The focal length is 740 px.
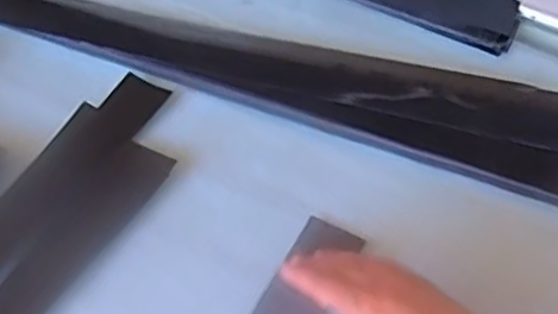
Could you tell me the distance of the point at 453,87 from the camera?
649 millimetres

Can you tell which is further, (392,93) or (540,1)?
(540,1)

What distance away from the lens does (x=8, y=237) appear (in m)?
0.57

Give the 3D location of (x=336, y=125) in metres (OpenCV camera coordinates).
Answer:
(0.049, -0.027, 0.626)

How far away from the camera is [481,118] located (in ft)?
2.06

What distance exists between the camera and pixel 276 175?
614 mm

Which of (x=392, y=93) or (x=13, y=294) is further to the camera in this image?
(x=392, y=93)

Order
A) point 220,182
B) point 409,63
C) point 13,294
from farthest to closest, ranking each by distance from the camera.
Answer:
1. point 409,63
2. point 220,182
3. point 13,294

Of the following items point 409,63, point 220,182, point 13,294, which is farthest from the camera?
point 409,63

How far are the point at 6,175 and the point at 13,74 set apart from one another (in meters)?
0.11

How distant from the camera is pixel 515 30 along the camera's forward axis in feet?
2.32

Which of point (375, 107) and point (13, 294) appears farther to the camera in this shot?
point (375, 107)

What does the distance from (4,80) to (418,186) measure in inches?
14.75

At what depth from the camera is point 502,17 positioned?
0.71 meters

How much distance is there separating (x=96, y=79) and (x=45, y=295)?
209 millimetres

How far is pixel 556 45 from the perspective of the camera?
71.7 cm

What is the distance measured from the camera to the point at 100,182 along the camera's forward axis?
0.59 m

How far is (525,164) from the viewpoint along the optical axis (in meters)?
0.60

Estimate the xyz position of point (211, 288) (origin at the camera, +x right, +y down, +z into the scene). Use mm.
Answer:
(-51, 98, 548)

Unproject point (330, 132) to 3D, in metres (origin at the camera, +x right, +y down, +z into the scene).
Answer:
(0.043, -0.021, 0.624)

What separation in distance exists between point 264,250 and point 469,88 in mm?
236

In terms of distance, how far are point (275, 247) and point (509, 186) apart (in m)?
0.20

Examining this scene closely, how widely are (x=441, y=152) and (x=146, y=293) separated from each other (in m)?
0.27
